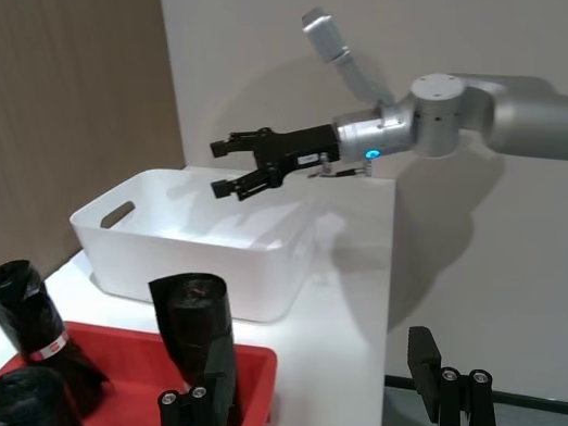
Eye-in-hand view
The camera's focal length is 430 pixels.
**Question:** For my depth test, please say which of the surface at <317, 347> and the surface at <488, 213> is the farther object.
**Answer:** the surface at <488, 213>

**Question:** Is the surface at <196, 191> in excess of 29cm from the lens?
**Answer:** yes

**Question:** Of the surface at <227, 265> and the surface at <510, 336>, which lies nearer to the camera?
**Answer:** the surface at <227, 265>

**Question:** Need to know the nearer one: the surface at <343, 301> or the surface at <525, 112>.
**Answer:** the surface at <525, 112>

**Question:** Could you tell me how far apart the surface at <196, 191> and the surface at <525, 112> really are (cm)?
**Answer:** 48.8cm

